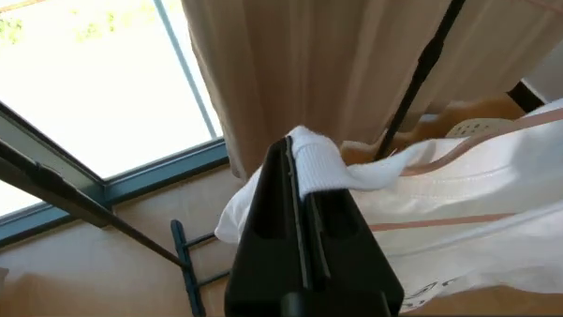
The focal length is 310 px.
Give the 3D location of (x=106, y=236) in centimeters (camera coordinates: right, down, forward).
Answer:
(-76.4, 34.1, 130.7)

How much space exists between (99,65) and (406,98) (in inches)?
35.47

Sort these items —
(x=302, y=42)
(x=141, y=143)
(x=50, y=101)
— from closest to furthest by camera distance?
(x=302, y=42) < (x=50, y=101) < (x=141, y=143)

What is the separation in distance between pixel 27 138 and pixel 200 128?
0.616 m

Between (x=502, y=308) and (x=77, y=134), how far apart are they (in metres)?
1.676

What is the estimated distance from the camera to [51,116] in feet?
3.359

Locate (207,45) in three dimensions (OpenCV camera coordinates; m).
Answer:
(-0.163, -0.248, 0.669)

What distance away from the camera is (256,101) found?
3.113 ft

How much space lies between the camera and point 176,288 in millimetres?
1189

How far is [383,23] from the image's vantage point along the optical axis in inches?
32.59

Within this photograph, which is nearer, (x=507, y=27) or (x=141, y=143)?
(x=507, y=27)

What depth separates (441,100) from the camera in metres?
1.405

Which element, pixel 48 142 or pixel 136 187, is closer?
pixel 48 142

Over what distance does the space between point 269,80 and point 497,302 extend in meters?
1.130

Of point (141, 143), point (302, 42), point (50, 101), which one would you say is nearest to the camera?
point (302, 42)

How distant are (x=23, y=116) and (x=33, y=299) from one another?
0.747 meters

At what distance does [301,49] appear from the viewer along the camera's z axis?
79.9cm

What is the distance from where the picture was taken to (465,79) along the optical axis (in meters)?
1.324

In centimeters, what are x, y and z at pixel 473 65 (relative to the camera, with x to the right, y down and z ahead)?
(75.6, -36.8, 123.3)

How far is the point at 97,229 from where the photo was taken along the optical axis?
132.7cm

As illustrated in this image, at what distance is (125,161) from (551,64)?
1.939 metres

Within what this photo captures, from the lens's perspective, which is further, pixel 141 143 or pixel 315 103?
pixel 141 143

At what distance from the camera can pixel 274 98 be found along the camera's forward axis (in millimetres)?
949
